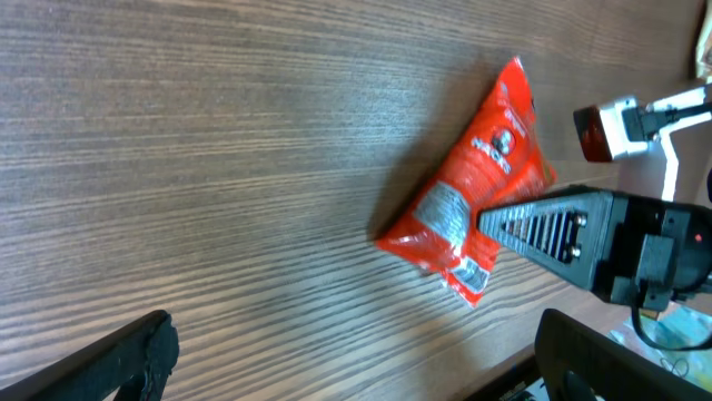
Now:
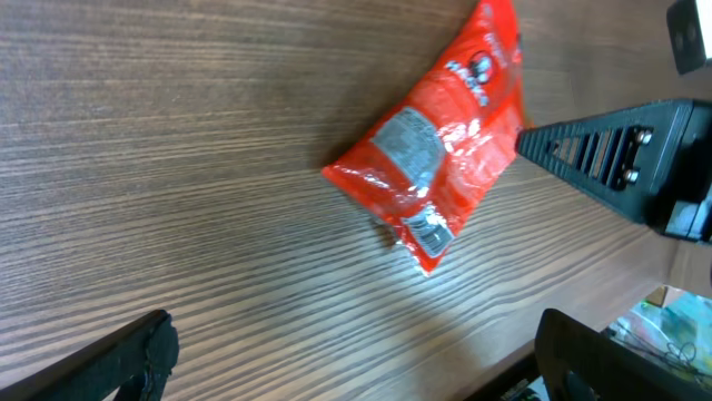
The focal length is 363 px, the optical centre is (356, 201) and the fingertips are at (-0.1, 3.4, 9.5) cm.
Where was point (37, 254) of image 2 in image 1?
[89, 237]
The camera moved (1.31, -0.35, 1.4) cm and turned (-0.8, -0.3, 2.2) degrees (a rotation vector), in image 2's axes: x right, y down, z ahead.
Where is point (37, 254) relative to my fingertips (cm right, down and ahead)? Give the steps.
In image 1: (89, 237)
Lens distortion: small
Without the rotation = (89, 237) rotated by (0.8, 0.3, -2.2) degrees = (94, 242)
Parallax in x = 94 - 37 = 57 px
Pixels from centre = 94 - 356 = -262 px
Depth = (focal length * move right - pixels from centre * move ahead) / parallax = (363 * 1.31 - (-262) * 1.4) / 57 = (475.53 - (-366.8)) / 57 = 842.33 / 57 = 14.8 cm
Right of the camera ~ -13.2 cm
Down from the camera ~ 2.2 cm
Offset = (right, down, depth) - fingertips = (-13.2, 2.2, 14.8) - (-0.1, 3.4, 9.5) = (-13.1, -1.2, 5.3) cm
Would the fingertips close on that exact spot? no
